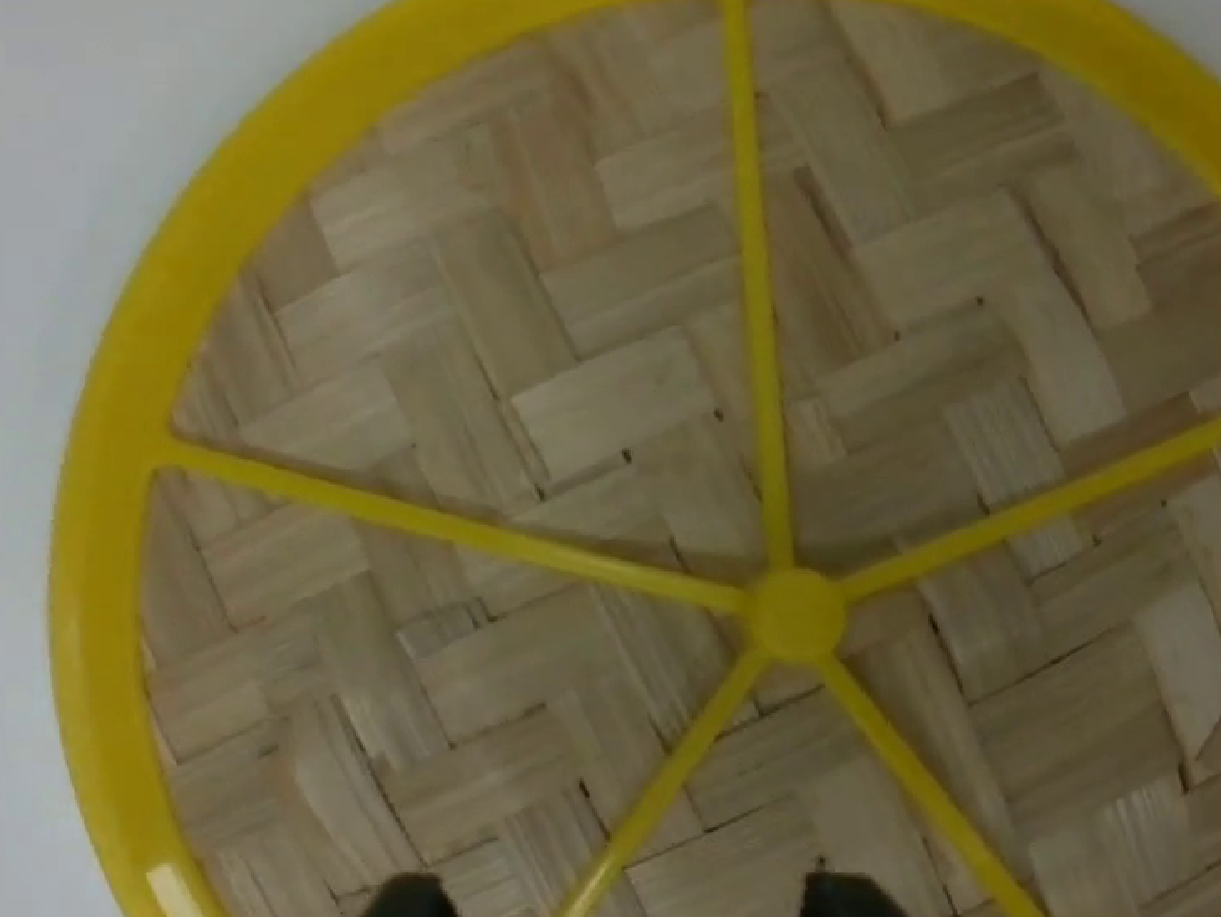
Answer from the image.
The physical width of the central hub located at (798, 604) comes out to 1.5 cm.
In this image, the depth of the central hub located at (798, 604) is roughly 23.0 cm.
